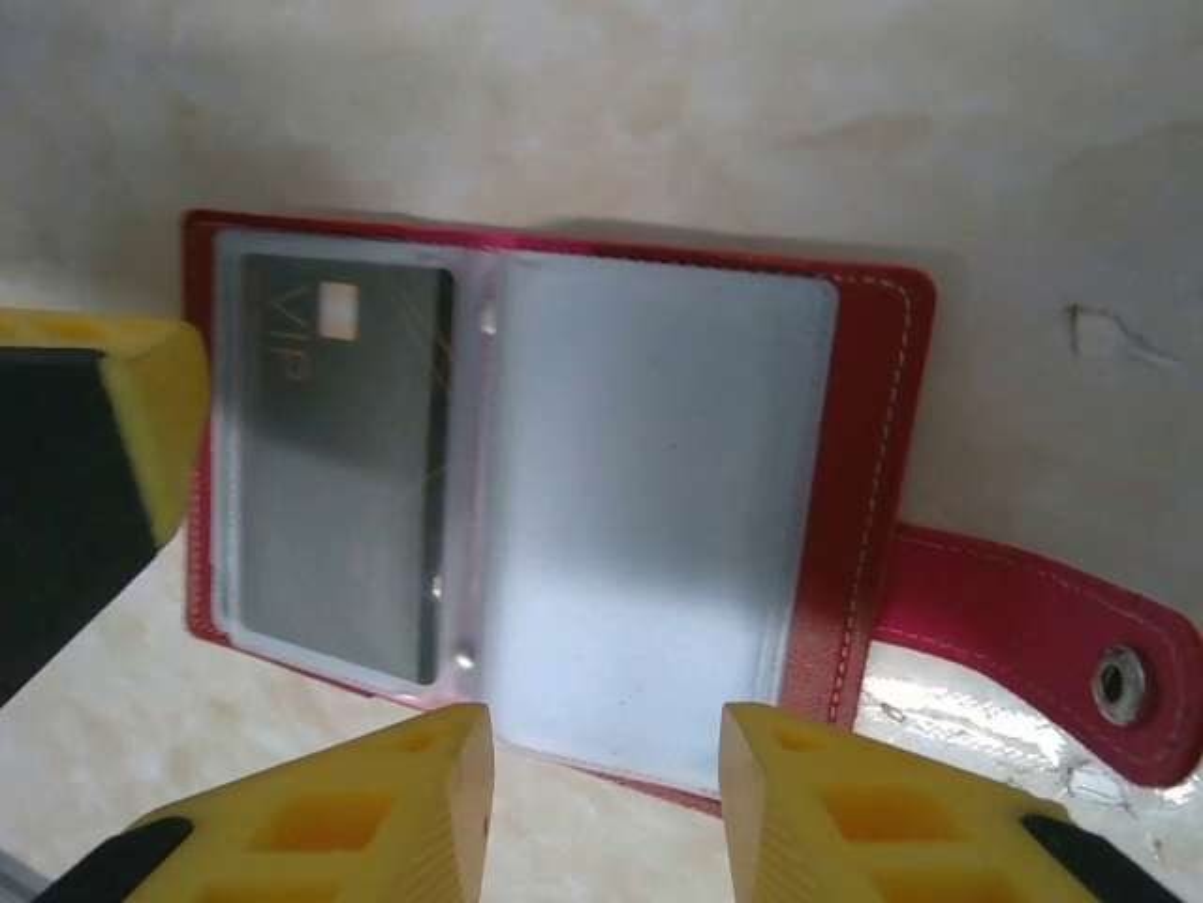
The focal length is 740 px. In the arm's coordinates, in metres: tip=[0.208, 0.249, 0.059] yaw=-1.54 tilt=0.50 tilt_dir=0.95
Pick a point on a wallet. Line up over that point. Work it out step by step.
Wallet: pixel (574, 484)
Where the gripper would land: (710, 610)
Offset right in the picture ≈ -0.026 m
Offset up in the picture ≈ 0.023 m
Picture right, in the arm's axes = (cos(yaw), sin(yaw)) = (cos(-1.54), sin(-1.54)) = (0.031, -1.000)
Picture up, in the arm's axes = (-sin(yaw), cos(yaw)) = (1.000, 0.031)
Move = offset right × picture right + offset up × picture up = -0.026 × (0.031, -1.000) + 0.023 × (1.000, 0.031) = (0.022, 0.027) m
New position = tip + move = (0.208, 0.249) + (0.022, 0.027) = (0.230, 0.276) m
Length of the move = √(0.022² + 0.027²) = 0.035 m
Lined up already (within 0.02 m)? 0.035 ≥ 0.02, so no
